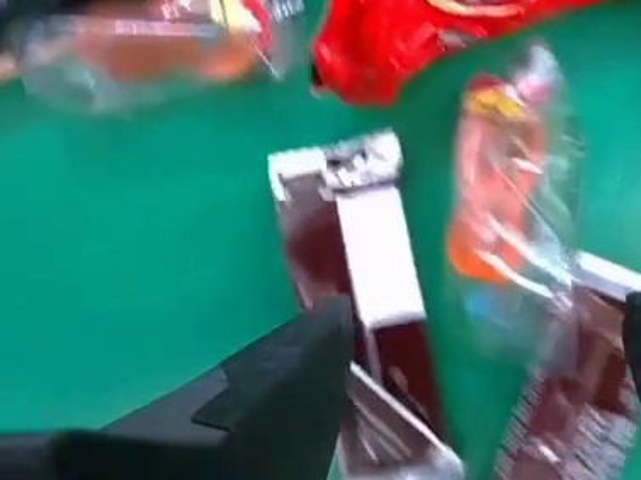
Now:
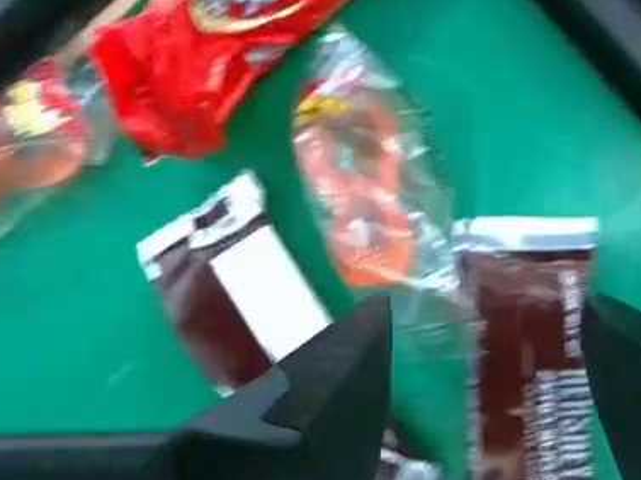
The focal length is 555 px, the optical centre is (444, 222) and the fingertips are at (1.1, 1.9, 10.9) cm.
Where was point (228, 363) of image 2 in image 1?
[316, 292]
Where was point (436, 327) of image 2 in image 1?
[523, 332]
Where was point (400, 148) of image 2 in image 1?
[542, 167]
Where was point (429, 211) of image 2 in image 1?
[555, 232]
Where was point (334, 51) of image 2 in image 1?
[525, 62]
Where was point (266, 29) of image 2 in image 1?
[471, 20]
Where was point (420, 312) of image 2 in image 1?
[513, 316]
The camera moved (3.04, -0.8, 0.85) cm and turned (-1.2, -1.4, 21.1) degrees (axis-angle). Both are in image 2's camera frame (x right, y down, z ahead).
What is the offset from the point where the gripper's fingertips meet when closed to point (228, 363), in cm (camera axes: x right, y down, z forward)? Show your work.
In image 1: (316, 292)
Lens distortion: small
Corrected for the turn = (316, 292) rotated by (1.2, 1.4, -21.1) degrees = (362, 319)
Disparity in x = 362 − 228 = 134 px
Pixels from centre = 362 − 444 = -82 px
Depth = (focal length × move right − pixels from centre × move ahead) ÷ disparity = (555 × 3.04 − (-82) × 0.85) ÷ 134 = (1687.2 − (-69.7)) ÷ 134 = 1756.9 ÷ 134 = 13.1 cm
Right of the camera = (x − centre x) × depth ÷ focal length = (228 − 444) × 13.1 ÷ 555 = -5.1 cm
Down from the camera = (y − centre y) × depth ÷ focal length = (363 − 222) × 13.1 ÷ 555 = 3.3 cm
Offset = (right, down, depth) − fingertips = (-5.1, 3.3, 13.1) − (1.1, 1.9, 10.9) = (-6.2, 1.4, 2.2) cm
Would the fingertips close on that exact spot? no
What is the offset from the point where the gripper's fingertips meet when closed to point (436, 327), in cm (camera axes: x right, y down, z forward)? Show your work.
In image 1: (523, 332)
Lens distortion: small
Corrected for the turn = (523, 332) rotated by (1.2, 1.4, -21.1) degrees = (569, 282)
Disparity in x = 569 − 436 = 133 px
Pixels from centre = 569 − 444 = 125 px
Depth = (focal length × move right − pixels from centre × move ahead) ÷ disparity = (555 × 3.04 − 125 × 0.85) ÷ 133 = (1687.2 − 106.25) ÷ 133 = 1580.95 ÷ 133 = 11.9 cm
Right of the camera = (x − centre x) × depth ÷ focal length = (436 − 444) × 11.9 ÷ 555 = -0.2 cm
Down from the camera = (y − centre y) × depth ÷ focal length = (327 − 222) × 11.9 ÷ 555 = 2.3 cm
Offset = (right, down, depth) − fingertips = (-0.2, 2.3, 11.9) − (1.1, 1.9, 10.9) = (-1.3, 0.4, 1.0) cm
Would the fingertips close on that exact spot? maybe
